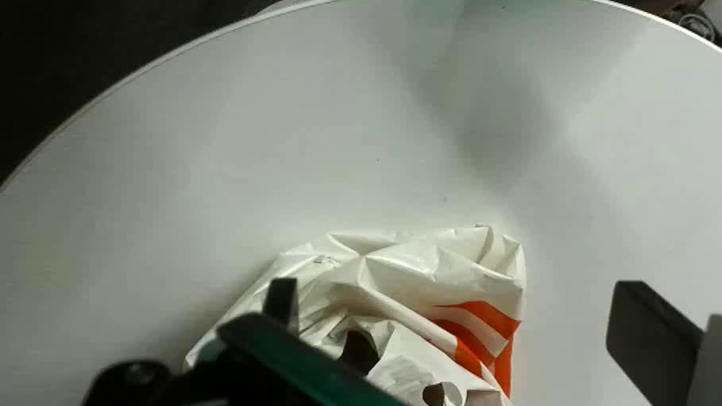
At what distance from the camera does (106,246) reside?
0.439 meters

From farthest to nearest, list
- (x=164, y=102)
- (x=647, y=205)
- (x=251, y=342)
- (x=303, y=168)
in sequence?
(x=647, y=205) → (x=303, y=168) → (x=164, y=102) → (x=251, y=342)

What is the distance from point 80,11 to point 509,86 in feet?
3.014

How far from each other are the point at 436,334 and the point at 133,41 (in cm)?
89.5

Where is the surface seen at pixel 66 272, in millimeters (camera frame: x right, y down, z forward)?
(-227, 53, 441)

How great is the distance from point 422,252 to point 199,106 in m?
0.193

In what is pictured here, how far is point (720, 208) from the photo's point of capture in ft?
1.635

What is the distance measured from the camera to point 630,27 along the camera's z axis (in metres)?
0.410

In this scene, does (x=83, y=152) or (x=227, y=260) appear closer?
(x=83, y=152)

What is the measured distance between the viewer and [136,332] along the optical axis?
489mm

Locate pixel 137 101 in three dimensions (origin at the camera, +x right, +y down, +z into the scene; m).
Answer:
(-0.149, -0.068, 0.386)

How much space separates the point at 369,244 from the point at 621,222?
0.213m

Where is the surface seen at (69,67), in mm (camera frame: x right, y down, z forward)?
(-549, -254, 1091)

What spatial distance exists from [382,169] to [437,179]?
45mm

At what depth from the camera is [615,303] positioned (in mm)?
160

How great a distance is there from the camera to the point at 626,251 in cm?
50.8

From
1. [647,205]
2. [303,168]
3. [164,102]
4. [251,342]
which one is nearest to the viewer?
[251,342]

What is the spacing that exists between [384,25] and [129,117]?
182 millimetres

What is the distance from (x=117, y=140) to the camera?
0.397m

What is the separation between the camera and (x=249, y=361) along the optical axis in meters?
0.107

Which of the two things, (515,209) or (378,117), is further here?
(515,209)

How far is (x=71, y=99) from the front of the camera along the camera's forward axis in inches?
43.94
